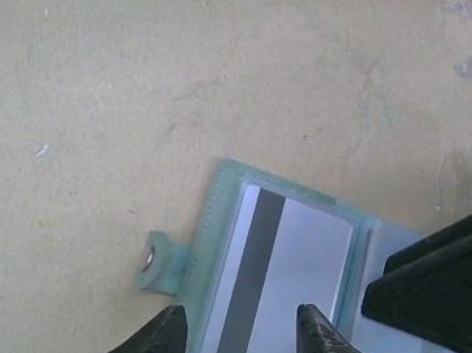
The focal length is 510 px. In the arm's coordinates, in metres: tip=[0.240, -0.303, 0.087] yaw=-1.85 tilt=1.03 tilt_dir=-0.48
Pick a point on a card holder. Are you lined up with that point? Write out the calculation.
Card holder: at (274, 278)
Going straight down, the gripper lands at: (197, 315)
Offset right in the image ≈ 0.033 m
Offset up in the image ≈ 0.016 m
Image right, in the arm's axes = (cos(yaw), sin(yaw)) = (cos(-1.85), sin(-1.85)) = (-0.276, -0.961)
Image up, in the arm's axes = (-sin(yaw), cos(yaw)) = (0.961, -0.276)
Move = offset right · image right + offset up · image up = 0.033 · (-0.276, -0.961) + 0.016 · (0.961, -0.276) = (0.006, -0.036) m
New position = tip + move = (0.240, -0.303) + (0.006, -0.036) = (0.246, -0.339) m
Distance to move = √(0.006² + (-0.036)²) = 0.036 m
Lined up (within 0.02 m)? 0.036 ≥ 0.02, so no
